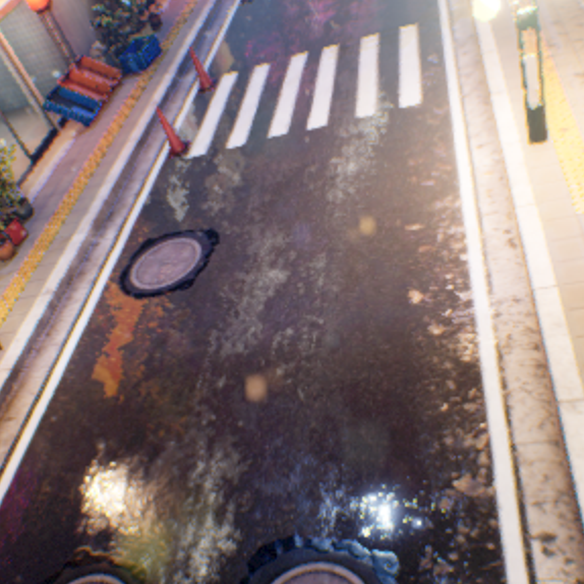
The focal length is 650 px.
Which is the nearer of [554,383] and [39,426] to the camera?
[554,383]

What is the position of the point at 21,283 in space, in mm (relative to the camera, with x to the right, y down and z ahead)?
(-3917, -117, 9668)

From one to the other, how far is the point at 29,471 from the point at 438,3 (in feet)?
36.7

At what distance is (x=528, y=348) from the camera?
6075 millimetres

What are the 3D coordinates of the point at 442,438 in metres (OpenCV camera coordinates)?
(1.35, 1.30, 5.71)

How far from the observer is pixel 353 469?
5.79m

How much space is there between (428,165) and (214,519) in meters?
5.45

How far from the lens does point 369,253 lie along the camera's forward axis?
792 cm

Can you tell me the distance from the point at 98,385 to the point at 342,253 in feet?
10.9

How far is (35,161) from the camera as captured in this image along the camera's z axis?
12.8 meters

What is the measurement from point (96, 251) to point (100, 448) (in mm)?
3923

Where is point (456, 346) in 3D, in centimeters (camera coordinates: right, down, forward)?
(165, 55, 640)

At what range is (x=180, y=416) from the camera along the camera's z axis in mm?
6978

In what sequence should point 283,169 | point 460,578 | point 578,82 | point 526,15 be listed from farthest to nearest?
point 283,169, point 578,82, point 526,15, point 460,578

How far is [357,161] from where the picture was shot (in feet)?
31.3

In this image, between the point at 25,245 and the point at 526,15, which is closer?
the point at 526,15

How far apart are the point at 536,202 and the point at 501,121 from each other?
1931 mm

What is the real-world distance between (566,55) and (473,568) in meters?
7.65

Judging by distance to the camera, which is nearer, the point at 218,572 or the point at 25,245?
the point at 218,572

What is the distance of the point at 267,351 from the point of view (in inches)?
286

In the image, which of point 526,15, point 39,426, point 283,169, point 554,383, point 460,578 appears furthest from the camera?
point 283,169

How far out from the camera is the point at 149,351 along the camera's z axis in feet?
26.0

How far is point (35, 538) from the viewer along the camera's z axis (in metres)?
6.43
